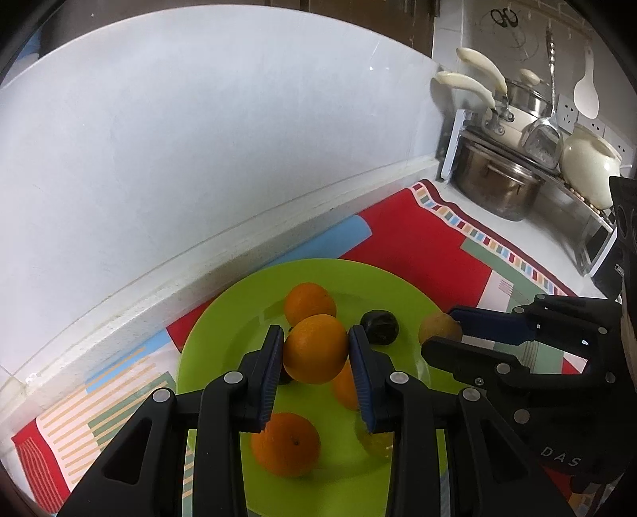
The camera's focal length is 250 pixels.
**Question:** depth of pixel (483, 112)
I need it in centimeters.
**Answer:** 35.8 cm

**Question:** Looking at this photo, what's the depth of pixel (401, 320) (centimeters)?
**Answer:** 19.5 cm

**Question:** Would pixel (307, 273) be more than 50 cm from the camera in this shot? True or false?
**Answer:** false

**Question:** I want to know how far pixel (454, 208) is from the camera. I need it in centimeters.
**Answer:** 35.7 cm

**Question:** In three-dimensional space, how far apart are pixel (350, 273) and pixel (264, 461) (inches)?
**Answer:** 6.7 in

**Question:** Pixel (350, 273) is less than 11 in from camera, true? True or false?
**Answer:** true

